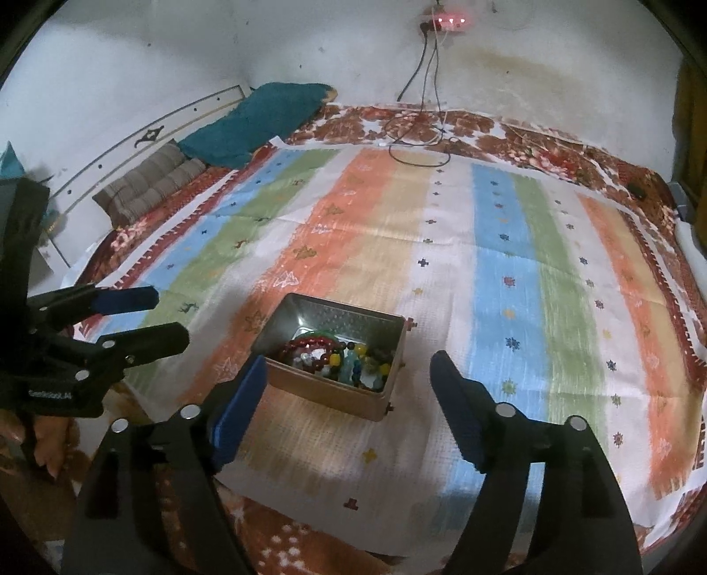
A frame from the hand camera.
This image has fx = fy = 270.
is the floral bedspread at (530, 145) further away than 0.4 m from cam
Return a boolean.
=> true
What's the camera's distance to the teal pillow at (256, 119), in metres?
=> 0.802 m
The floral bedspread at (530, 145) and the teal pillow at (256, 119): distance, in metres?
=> 0.975 m
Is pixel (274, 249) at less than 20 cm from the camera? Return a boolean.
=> false
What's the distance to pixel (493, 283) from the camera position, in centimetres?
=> 36.8 cm
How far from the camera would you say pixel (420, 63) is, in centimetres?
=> 74.6 cm
